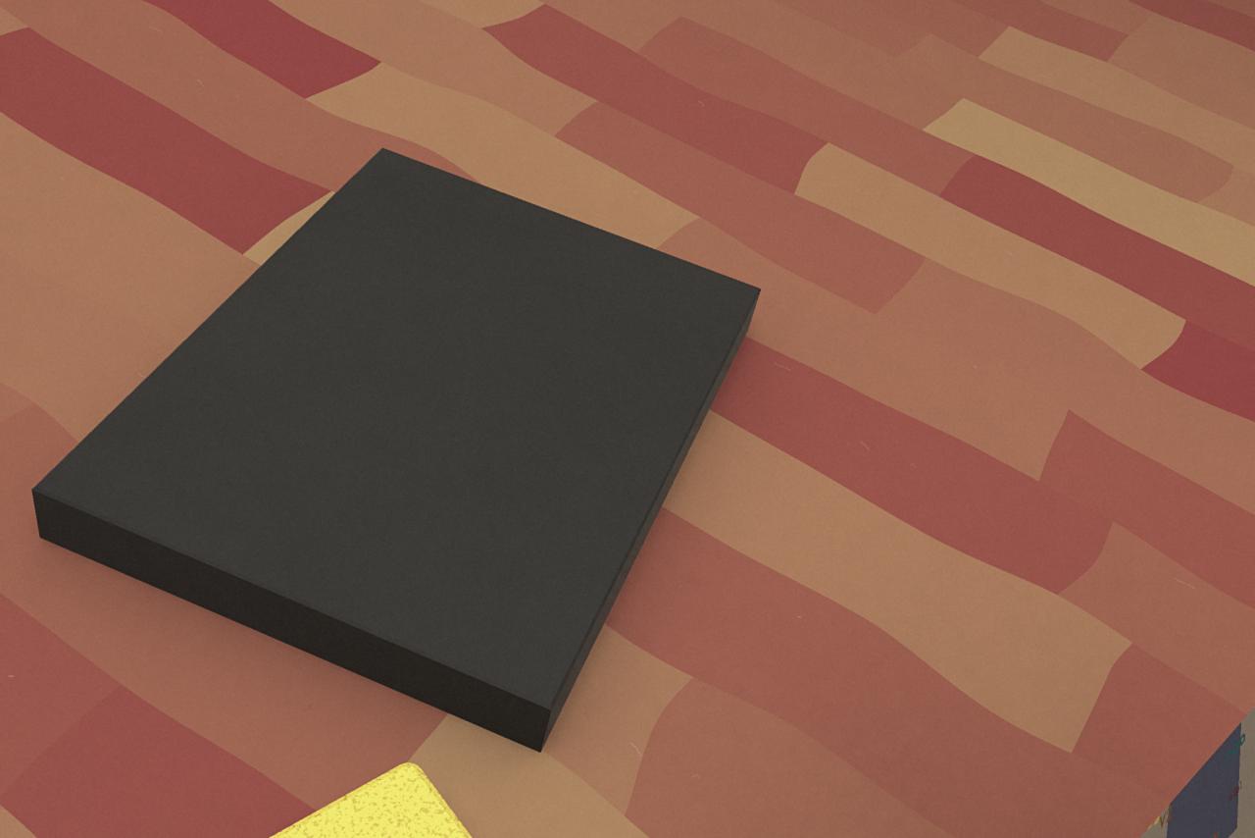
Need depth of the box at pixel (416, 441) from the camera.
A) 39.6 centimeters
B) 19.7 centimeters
A
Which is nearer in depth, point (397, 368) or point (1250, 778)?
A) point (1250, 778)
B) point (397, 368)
A
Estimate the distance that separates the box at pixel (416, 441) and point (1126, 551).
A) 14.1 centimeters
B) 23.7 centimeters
B
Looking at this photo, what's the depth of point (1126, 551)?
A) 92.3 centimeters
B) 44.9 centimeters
B
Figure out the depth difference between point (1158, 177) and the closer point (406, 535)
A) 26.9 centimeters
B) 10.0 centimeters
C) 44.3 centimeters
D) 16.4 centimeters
A
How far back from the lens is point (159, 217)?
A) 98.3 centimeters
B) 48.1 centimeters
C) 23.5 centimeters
B
